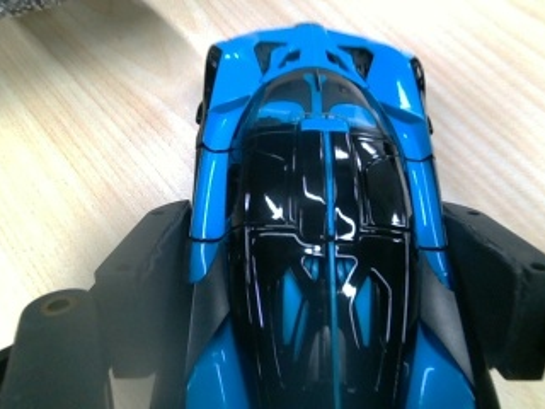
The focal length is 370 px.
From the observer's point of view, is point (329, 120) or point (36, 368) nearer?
point (36, 368)

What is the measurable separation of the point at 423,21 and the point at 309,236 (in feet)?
0.407

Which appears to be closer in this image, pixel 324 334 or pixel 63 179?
pixel 324 334

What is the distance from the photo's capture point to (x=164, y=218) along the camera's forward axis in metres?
0.083

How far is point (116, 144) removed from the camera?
0.133 metres

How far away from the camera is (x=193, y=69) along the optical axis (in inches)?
5.65

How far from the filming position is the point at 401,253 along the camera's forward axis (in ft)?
0.242

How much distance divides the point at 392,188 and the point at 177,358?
0.055 m

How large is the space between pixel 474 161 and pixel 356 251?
0.082 meters

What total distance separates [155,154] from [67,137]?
3.4 cm

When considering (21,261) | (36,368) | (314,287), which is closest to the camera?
(36,368)

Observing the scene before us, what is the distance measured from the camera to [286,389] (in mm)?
67

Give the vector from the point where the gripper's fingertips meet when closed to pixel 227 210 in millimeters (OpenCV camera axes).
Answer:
(-20, -5, -33)

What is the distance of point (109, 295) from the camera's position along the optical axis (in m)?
0.063

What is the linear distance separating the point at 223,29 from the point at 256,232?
10.9cm

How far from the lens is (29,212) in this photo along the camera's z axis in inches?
4.94

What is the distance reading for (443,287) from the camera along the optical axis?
2.96 inches

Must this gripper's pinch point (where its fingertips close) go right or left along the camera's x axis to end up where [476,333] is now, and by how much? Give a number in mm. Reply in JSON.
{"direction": "right", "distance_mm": 30}

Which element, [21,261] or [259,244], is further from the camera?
[21,261]

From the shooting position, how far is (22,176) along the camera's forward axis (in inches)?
5.12

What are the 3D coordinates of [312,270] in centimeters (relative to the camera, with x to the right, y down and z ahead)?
(0.8, 1.3, 7.1)

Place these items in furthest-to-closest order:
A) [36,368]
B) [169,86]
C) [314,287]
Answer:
[169,86], [314,287], [36,368]

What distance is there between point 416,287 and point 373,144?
3.1 centimetres

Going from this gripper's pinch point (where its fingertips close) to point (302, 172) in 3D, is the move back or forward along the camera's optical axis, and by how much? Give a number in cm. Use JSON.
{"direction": "back", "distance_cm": 3.6}

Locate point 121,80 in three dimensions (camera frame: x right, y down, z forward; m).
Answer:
(-0.058, -0.047, 0.142)

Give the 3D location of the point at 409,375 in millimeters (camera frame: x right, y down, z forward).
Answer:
(26, 32, 69)

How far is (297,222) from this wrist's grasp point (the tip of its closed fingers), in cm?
4.0
